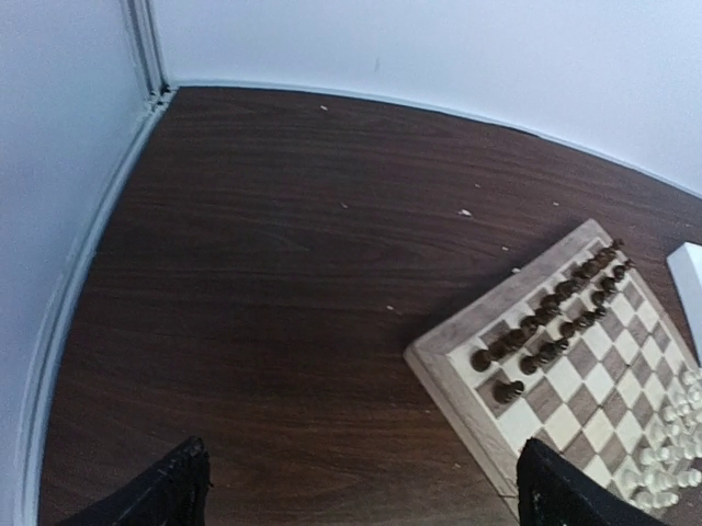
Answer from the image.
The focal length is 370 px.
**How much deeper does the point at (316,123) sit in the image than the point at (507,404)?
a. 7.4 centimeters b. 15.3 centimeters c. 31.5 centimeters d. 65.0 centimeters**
b.

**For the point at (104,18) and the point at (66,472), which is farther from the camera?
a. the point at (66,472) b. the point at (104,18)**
b.

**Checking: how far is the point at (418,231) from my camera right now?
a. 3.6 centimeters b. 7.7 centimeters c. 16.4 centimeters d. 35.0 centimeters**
d.

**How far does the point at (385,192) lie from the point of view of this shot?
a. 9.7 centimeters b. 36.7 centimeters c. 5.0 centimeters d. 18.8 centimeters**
b.

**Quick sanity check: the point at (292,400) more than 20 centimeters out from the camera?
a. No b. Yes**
b.

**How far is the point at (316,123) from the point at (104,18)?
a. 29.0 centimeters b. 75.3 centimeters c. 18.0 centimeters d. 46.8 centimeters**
a.

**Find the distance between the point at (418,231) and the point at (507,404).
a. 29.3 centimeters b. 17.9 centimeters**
b.

